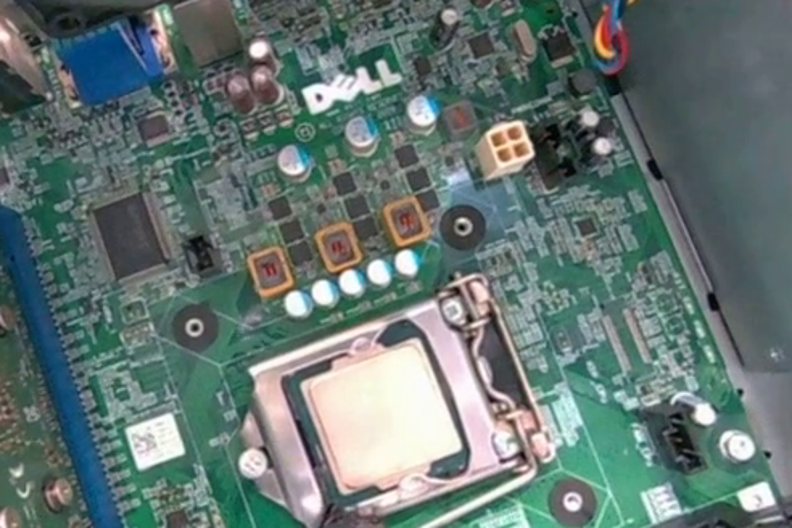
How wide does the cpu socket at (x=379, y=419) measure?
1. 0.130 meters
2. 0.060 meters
2

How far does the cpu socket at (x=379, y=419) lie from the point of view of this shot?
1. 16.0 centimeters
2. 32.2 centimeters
1

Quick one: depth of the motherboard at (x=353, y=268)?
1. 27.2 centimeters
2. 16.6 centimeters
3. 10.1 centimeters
2

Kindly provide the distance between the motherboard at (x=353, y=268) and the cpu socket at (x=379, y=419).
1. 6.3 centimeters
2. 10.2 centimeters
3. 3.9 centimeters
3

